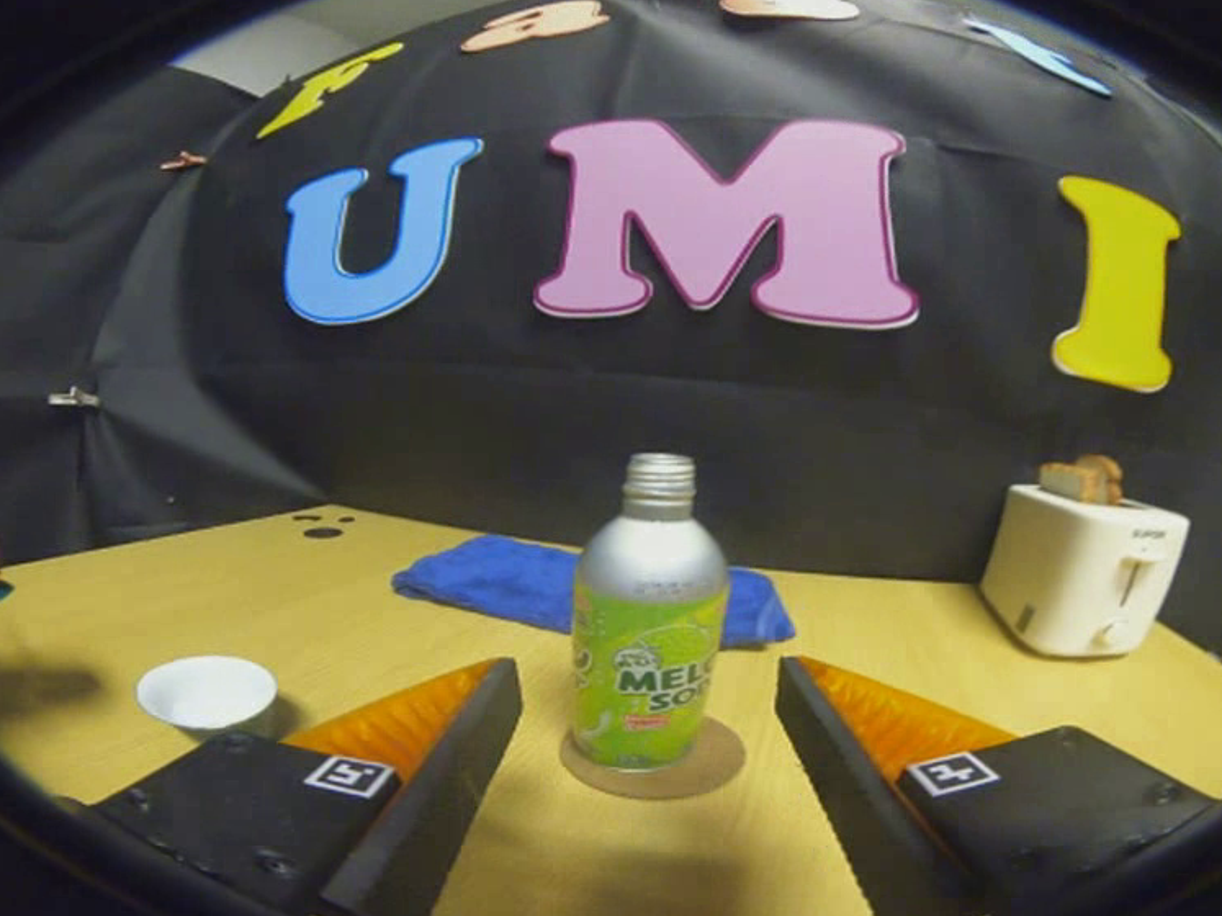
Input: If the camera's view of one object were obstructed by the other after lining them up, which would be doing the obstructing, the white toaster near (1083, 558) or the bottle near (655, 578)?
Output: the bottle
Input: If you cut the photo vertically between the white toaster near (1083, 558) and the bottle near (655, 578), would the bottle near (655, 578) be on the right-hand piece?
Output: no
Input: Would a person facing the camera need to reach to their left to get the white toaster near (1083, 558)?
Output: yes
